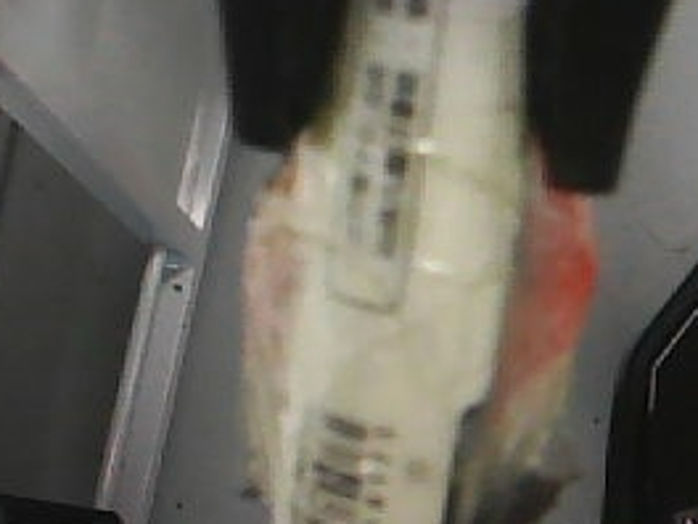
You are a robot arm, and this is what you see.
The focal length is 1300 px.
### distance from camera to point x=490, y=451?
10.0 centimetres

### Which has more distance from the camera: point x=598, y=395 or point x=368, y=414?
point x=598, y=395

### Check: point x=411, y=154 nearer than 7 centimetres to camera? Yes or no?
no

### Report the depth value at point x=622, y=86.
8.8 centimetres

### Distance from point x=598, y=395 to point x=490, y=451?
98.0 centimetres

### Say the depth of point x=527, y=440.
10.2 centimetres

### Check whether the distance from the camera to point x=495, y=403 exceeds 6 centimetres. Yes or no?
yes

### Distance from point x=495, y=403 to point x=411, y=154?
2.1 centimetres

